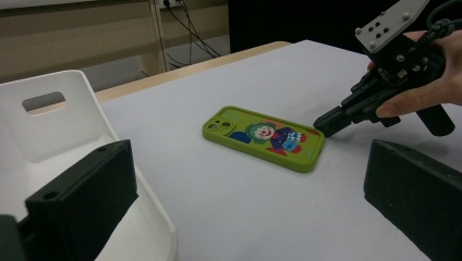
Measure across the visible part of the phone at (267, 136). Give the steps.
Actual span ≈ 14.7 cm
Edge pixels: (212, 118), (319, 154)
Apparent span = √((319 - 212)² + (154 - 118)²) = 113 px
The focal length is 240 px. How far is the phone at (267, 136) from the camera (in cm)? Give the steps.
Distance = focal length · actual span / apparent span = 240 · 14.7 / 113 = 31.2 cm
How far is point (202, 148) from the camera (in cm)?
29.6
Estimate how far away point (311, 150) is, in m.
0.278
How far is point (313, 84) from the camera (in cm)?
45.4
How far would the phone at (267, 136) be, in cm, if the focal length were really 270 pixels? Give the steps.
Distance = focal length · actual span / apparent span = 270 · 14.7 / 113 = 35.1 cm
